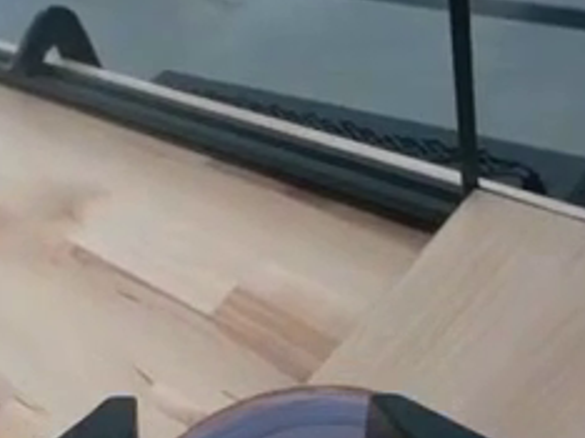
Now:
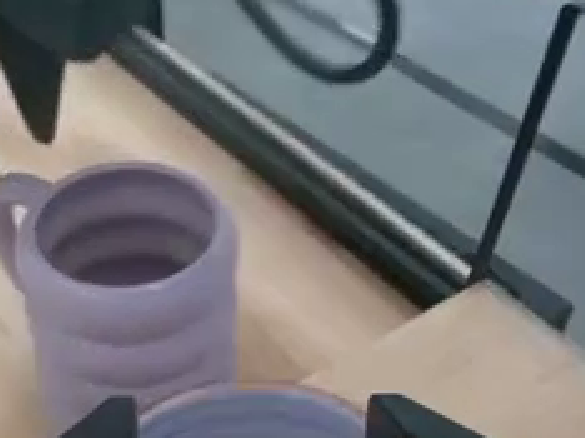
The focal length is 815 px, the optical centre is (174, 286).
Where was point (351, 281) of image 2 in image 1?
[352, 231]
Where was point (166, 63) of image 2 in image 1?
[103, 86]
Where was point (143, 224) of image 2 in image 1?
moved
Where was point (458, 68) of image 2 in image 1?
out of view
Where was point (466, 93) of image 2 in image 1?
out of view
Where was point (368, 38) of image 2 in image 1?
out of view
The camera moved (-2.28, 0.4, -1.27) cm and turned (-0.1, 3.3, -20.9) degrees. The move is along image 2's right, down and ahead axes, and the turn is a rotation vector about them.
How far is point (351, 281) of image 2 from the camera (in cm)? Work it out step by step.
Same point in image 1: (352, 231)
Lens distortion: small
Corrected for the turn = (352, 231) rotated by (0.1, -3.3, 20.9) degrees = (312, 288)
Parallax in x = 312 - 351 = -39 px
Pixels from centre = 312 - 174 = 138 px
Depth = (focal length × move right - pixels from centre × move ahead) / parallax = (815 × (-2.28) - 138 × (-1.27)) / (-39) = (-1858.2 - (-175.26)) / (-39) = -1682.94 / (-39) = 43.2 cm
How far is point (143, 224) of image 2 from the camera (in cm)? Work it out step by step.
Same point in image 1: it moved, so can't triangulate
Depth ≈ 32.4 cm
